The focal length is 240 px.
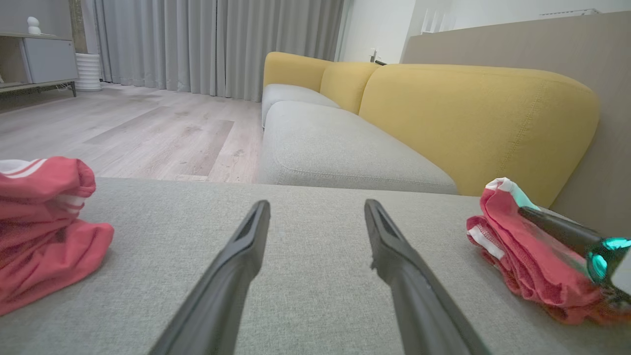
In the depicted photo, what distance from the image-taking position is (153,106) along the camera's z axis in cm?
224.0

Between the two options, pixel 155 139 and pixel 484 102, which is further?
pixel 155 139

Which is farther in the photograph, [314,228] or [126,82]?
[126,82]

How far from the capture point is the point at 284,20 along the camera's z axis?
3095 mm

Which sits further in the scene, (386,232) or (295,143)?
(295,143)

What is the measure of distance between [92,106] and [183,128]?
0.922 meters

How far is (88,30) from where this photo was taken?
2606 millimetres

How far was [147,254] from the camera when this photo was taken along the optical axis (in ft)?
0.712

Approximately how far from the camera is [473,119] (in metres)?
0.747

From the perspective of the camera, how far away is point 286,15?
3.076 metres

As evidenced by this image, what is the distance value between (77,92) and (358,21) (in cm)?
297.1

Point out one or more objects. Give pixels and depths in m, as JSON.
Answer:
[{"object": "folded garment", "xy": [522, 262], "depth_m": 0.223}]

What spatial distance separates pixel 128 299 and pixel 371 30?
267.9cm

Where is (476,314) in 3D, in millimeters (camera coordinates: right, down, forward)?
(145, 114, 212)

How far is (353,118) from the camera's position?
1.269 meters

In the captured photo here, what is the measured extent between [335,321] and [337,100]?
202.5 cm

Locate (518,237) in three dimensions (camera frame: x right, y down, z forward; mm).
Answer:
(203, 49, 234)

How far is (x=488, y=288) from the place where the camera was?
0.798ft
